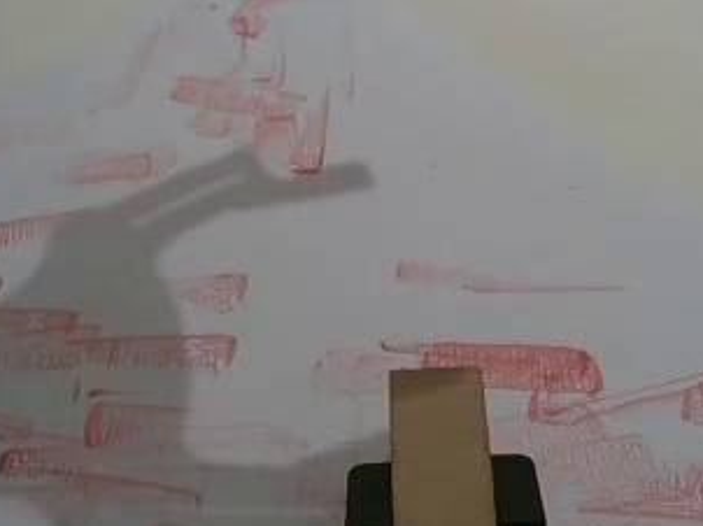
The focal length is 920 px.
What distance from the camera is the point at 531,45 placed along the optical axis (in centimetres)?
26.3

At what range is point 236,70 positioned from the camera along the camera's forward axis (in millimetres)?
269

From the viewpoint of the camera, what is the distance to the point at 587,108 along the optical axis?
24.8 centimetres

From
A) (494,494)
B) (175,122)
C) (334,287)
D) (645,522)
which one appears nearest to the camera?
(494,494)

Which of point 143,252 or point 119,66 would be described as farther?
point 119,66

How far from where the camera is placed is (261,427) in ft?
0.67

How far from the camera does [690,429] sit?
7.72 inches

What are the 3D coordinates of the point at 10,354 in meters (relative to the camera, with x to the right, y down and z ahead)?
(-0.081, 0.022, 0.224)

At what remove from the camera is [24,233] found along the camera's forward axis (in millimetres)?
245

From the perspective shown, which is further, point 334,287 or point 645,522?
point 334,287

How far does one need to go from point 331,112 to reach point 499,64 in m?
0.05

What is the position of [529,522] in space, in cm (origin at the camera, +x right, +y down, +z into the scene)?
(3.0, 4.3, 15.0)

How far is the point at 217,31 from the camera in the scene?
0.28m

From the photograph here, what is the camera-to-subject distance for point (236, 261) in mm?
232

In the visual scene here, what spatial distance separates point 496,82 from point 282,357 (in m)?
0.10

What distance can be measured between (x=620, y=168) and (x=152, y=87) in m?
0.14

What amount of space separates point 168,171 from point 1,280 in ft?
0.17

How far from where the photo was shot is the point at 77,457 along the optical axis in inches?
8.14

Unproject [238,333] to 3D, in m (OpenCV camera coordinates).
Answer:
(-0.026, 0.017, 0.220)

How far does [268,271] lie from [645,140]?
0.347 ft

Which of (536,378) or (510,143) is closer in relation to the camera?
(536,378)

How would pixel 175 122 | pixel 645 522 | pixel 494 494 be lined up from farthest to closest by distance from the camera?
pixel 175 122
pixel 645 522
pixel 494 494

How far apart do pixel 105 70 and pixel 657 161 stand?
16.1 cm
